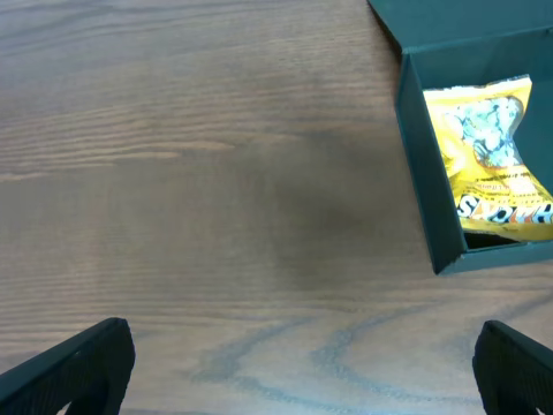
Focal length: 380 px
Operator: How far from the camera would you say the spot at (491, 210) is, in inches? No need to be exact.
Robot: Looks like 12 inches.
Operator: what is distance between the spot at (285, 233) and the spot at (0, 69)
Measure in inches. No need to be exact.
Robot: I get 18 inches.
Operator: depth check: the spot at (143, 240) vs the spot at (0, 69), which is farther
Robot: The spot at (0, 69) is the more distant one.
